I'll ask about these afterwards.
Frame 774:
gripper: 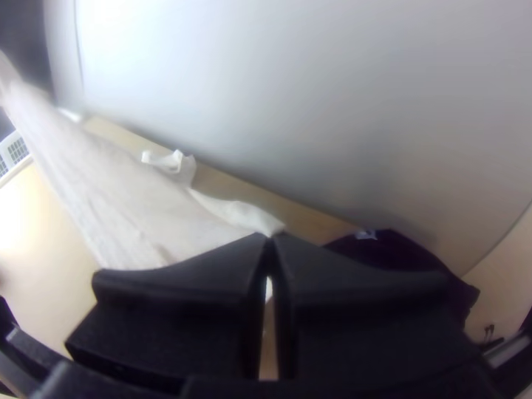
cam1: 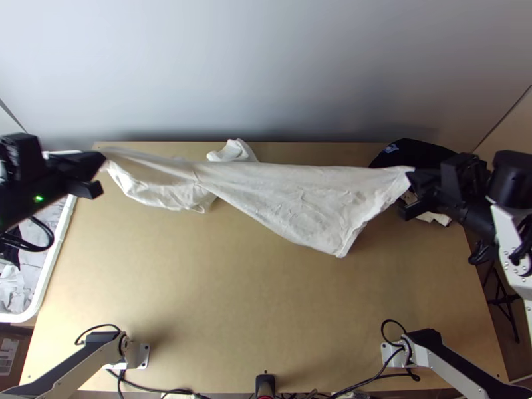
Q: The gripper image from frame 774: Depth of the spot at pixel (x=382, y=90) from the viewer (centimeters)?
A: 46.2
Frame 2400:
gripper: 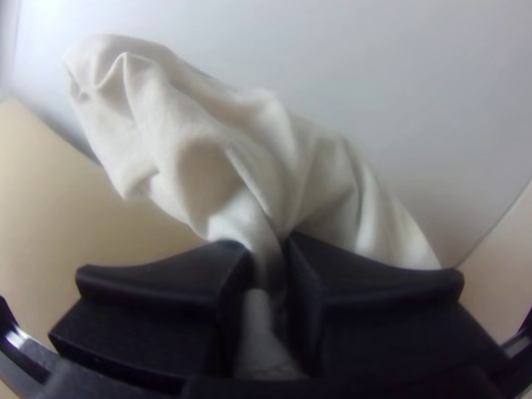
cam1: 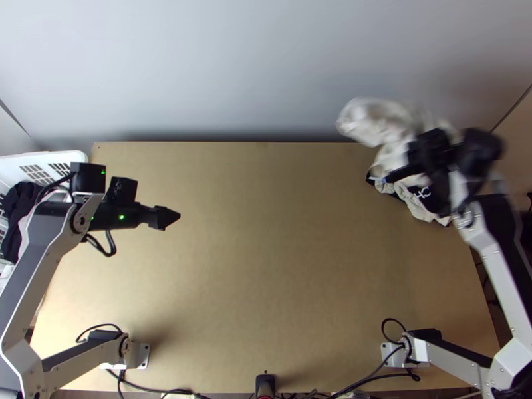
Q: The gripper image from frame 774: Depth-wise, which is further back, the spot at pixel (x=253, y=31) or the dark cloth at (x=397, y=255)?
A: spot at pixel (x=253, y=31)
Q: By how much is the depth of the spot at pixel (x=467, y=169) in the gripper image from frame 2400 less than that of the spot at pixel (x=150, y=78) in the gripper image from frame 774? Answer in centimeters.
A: 30.1
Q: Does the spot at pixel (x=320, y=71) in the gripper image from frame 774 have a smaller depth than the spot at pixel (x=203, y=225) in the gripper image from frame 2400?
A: no
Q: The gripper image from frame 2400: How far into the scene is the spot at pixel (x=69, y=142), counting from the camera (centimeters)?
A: 56.2
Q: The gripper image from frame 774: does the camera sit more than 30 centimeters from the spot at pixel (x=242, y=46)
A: yes
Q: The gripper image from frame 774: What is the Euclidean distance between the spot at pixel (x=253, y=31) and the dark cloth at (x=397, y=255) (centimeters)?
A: 56.0
